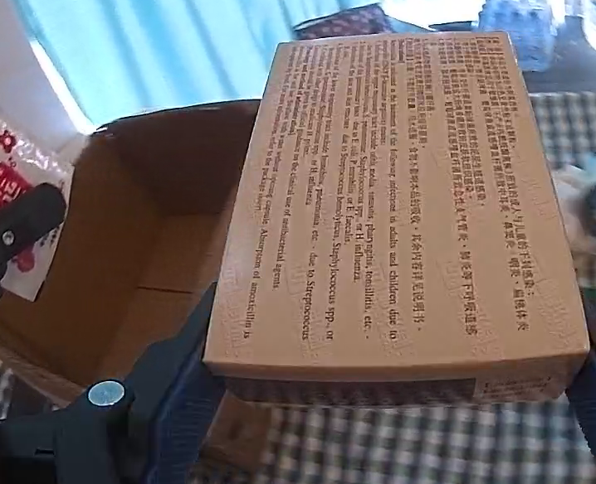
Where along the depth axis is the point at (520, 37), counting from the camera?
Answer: roughly 141.8 centimetres
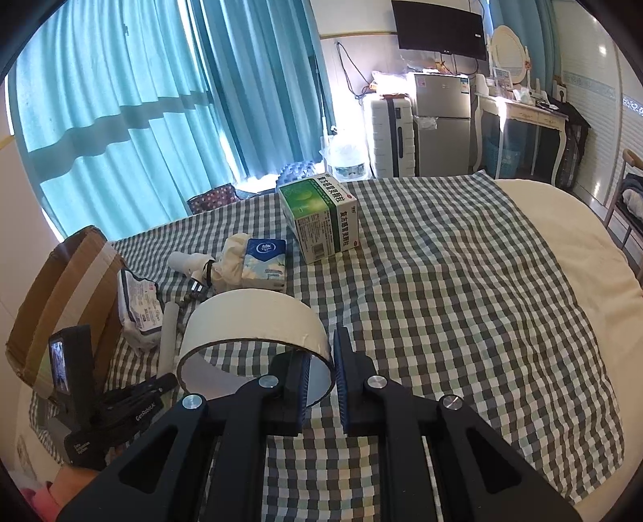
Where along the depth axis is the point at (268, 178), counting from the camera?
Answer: roughly 196.5 centimetres
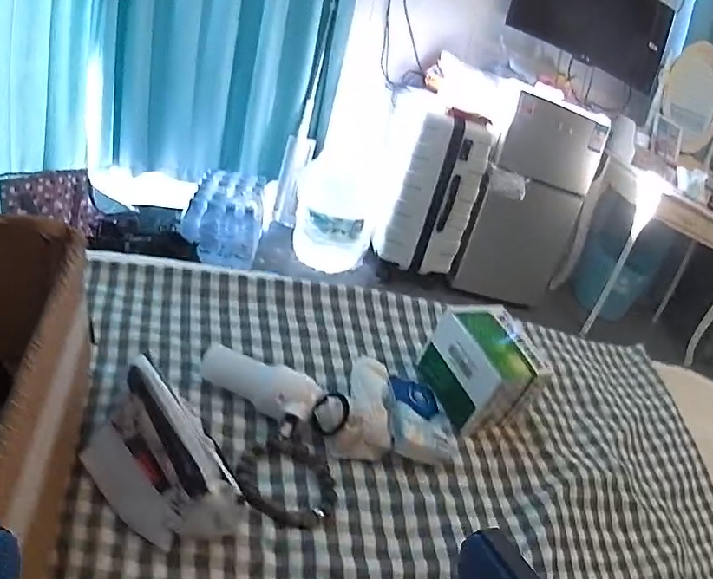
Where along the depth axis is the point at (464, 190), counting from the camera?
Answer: roughly 173.0 centimetres
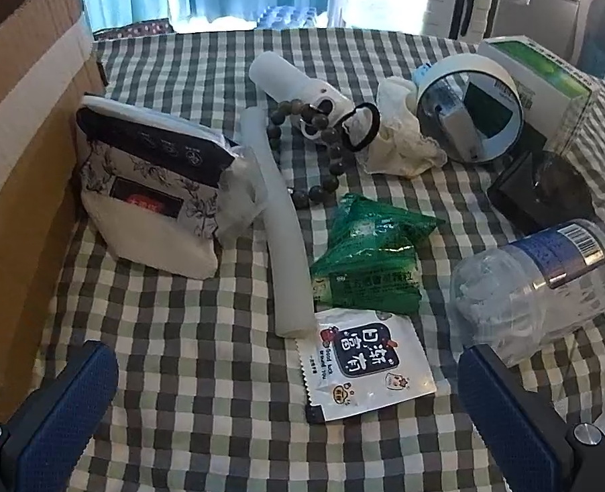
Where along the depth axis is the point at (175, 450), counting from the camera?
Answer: roughly 17.1 centimetres
